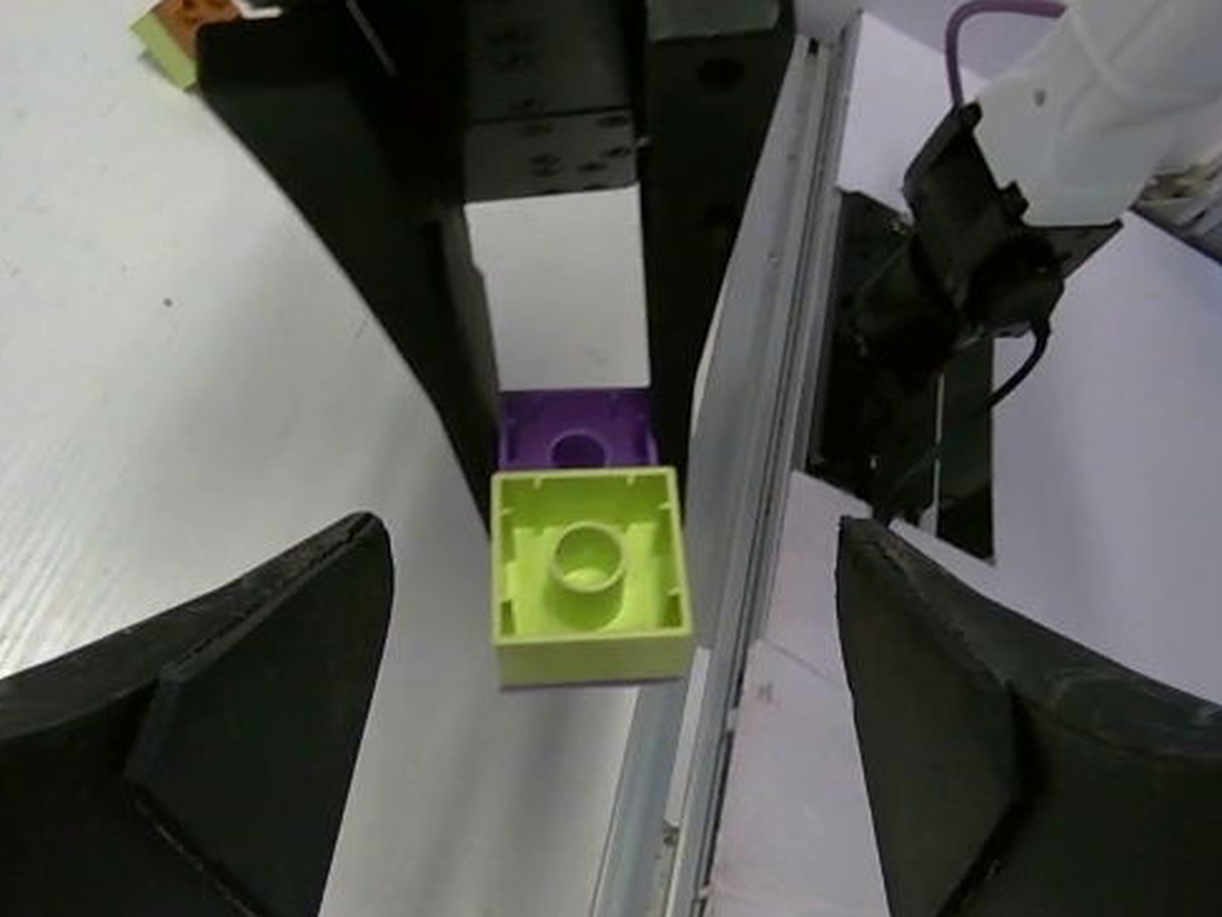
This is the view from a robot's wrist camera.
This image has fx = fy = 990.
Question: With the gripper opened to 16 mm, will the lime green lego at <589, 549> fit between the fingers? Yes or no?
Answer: no

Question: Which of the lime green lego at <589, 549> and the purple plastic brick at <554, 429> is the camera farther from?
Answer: purple plastic brick

